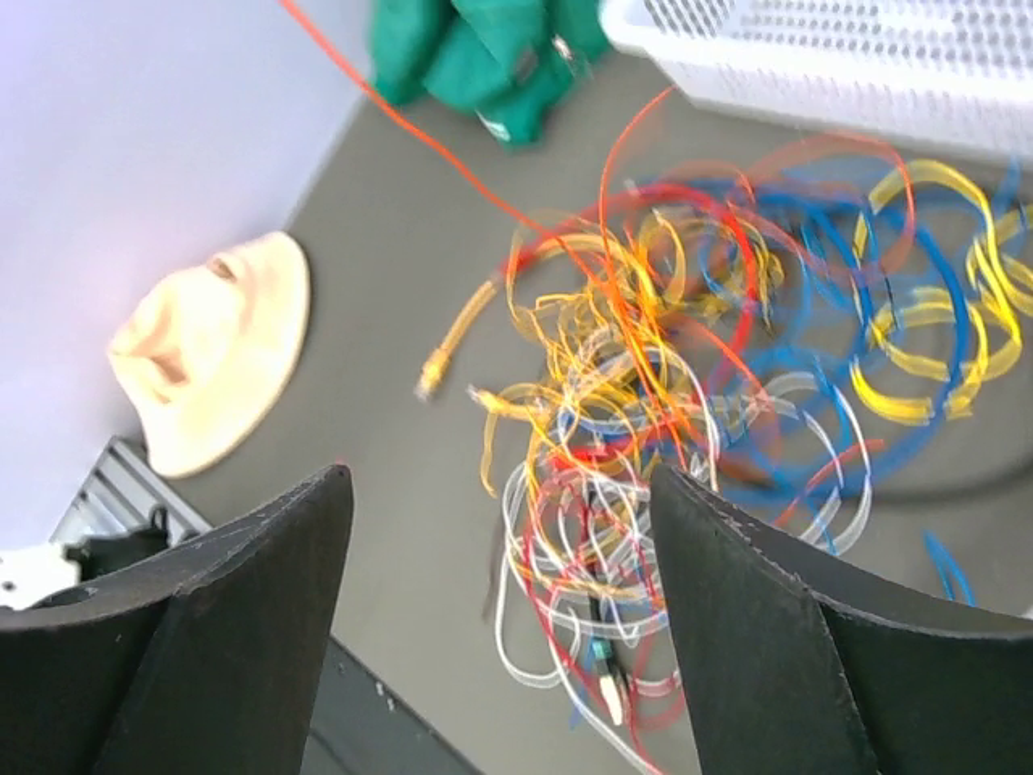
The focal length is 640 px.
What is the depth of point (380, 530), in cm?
52.1
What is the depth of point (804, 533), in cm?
37.4
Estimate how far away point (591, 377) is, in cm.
47.1
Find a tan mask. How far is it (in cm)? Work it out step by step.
Pixel: (202, 356)
Opposite edges: (127, 395), (307, 323)
Size in the image = sqrt((307 - 127)**2 + (395 - 323)**2) = 194 px
Physical size ~ 20.4 cm
Distance = focal length * physical size / size in the image = 640 * 20.4 / 194 = 67.3 cm
